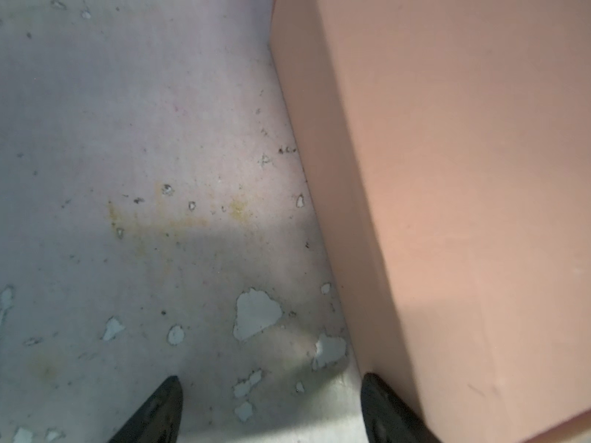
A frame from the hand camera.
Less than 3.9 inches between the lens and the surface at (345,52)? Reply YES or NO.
YES
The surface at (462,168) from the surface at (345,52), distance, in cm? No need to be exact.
5 centimeters
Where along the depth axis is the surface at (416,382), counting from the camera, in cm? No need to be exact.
7 centimeters
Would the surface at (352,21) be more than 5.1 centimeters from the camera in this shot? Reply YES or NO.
YES
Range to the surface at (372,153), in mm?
76 millimeters
